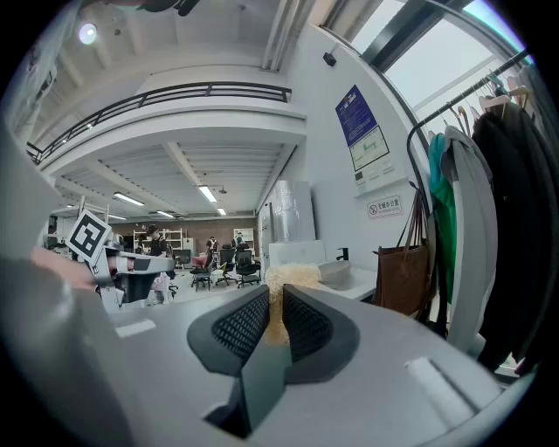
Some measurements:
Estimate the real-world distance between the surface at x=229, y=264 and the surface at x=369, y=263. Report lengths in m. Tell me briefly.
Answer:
I'd say 3.66 meters.
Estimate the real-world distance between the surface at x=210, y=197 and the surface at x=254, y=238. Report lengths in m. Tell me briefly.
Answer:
I'd say 2.13 meters.
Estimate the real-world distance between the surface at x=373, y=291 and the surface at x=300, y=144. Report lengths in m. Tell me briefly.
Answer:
I'd say 1.96 meters.
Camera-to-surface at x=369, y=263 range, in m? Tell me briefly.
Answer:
It's about 0.80 meters away.
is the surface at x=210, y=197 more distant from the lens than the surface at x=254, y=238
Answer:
no
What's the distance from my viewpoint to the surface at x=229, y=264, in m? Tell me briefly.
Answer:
About 3.62 meters from the camera.
